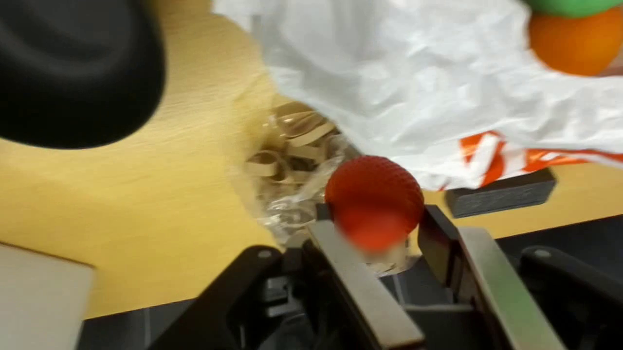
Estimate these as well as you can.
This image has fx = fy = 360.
What's the depth to the red ball seen at <374, 189>?
A. 75 mm
B. 153 mm
C. 310 mm
B.
When you look at this picture and think about how far things are from the camera, which would you say is nearer, pixel <502, 306> or pixel <443, 276>?
A. pixel <502, 306>
B. pixel <443, 276>
A.
How far off is pixel <7, 223> from whoever took this picture?
A. 441 mm
B. 222 mm
C. 111 mm
A.
How far is pixel <101, 59> away from the red ball seen at <374, 189>?
A. 260 mm
B. 450 mm
A.
Work out how far pixel <204, 189> is from the camera's viewpoint.
A. 888 mm
B. 432 mm
B.
